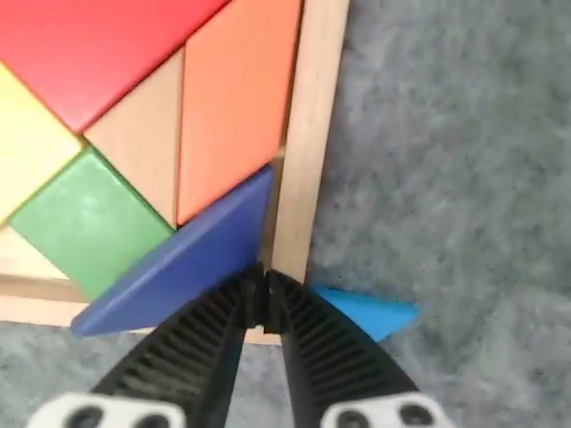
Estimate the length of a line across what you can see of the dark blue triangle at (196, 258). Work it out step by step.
Actual span ≈ 5.7 cm
Endpoints: (89, 334), (264, 211)
Span in pixels = √((264 - 89)² + (334 - 211)²) = 214 px
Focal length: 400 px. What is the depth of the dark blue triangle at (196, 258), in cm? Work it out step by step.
Depth = focal length · actual span / span in pixels = 400 · 5.7 / 214 = 10.7 cm
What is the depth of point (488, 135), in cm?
11.2
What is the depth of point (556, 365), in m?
0.14
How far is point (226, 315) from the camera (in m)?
0.10
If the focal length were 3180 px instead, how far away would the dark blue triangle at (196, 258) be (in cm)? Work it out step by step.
Depth = focal length · actual span / span in pixels = 3180 · 5.7 / 214 = 84.7 cm
